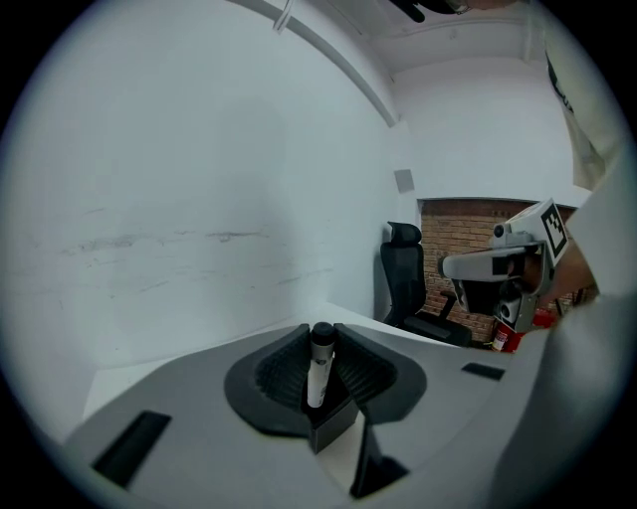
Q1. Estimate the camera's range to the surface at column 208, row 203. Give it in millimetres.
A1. 291

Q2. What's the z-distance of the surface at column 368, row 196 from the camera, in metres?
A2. 0.825

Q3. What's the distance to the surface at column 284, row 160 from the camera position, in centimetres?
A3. 42.0

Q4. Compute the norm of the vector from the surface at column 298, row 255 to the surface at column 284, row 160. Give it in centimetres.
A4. 31.1

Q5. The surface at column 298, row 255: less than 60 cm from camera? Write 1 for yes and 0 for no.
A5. 1

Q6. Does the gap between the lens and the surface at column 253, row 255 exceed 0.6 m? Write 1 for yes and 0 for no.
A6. 0

